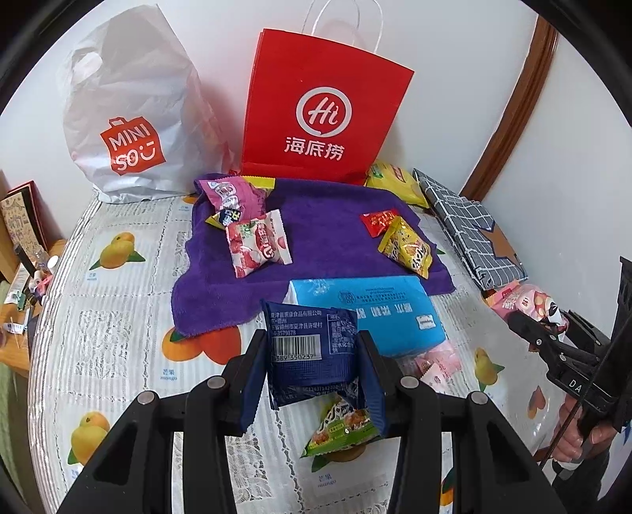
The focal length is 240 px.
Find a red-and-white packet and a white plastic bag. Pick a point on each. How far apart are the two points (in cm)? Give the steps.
Red-and-white packet: at (257, 241), depth ≈ 26.7 cm
White plastic bag: at (141, 131), depth ≈ 21.8 cm
Offset in the image plane ≈ 22.2 cm
Depth offset = 26.7 - 21.8 = 4.9 cm
Total distance = √(offset in the image plane² + depth offset²) = √(22.2² + 4.9²) = 22.7 cm
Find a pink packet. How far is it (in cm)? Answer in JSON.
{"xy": [236, 193], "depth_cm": 26.4}
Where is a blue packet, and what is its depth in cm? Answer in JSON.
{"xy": [310, 343], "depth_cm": 10.3}
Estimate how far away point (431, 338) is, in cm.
22.0
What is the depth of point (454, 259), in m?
0.41
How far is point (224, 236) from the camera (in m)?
0.28
